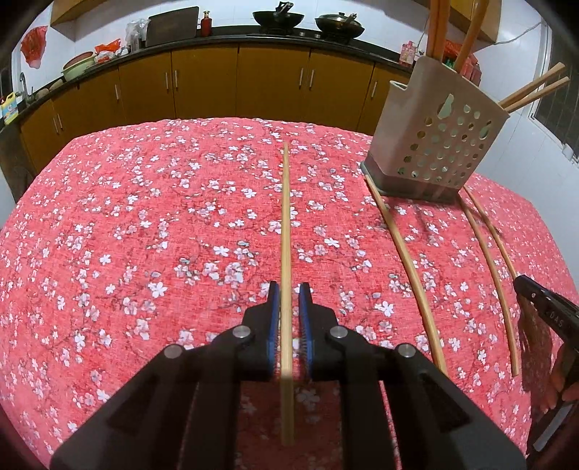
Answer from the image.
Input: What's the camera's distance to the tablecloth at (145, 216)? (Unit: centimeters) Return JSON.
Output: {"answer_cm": 15.3}
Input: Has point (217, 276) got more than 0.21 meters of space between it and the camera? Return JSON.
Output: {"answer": false}
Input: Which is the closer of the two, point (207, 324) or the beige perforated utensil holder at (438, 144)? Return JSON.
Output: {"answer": "point (207, 324)"}
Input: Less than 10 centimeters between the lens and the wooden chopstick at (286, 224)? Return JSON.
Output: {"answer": false}
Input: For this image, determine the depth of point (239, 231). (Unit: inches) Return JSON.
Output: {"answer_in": 6.1}
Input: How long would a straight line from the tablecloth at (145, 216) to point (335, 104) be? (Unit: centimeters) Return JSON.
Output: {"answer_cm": 130.5}
